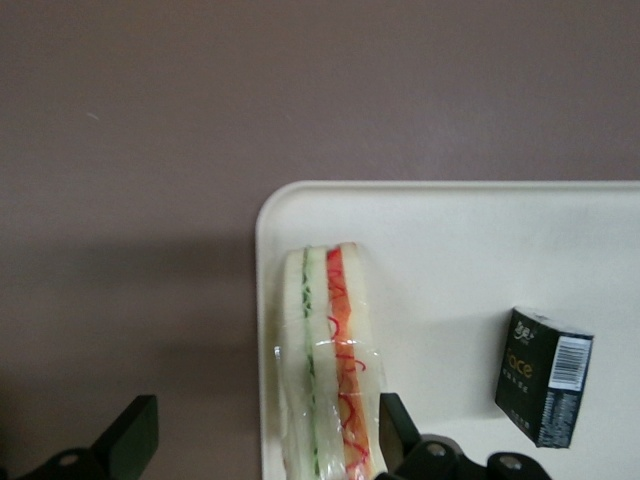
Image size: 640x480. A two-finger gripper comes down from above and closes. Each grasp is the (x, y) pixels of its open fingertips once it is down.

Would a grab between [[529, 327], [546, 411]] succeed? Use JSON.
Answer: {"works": false, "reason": "too_narrow"}

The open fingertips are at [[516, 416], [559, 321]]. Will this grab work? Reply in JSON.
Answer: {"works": false, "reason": "too_narrow"}

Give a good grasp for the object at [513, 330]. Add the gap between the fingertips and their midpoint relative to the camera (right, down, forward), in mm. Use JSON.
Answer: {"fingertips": [[506, 430], [560, 309]], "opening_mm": 90, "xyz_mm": [142, 85, 260]}

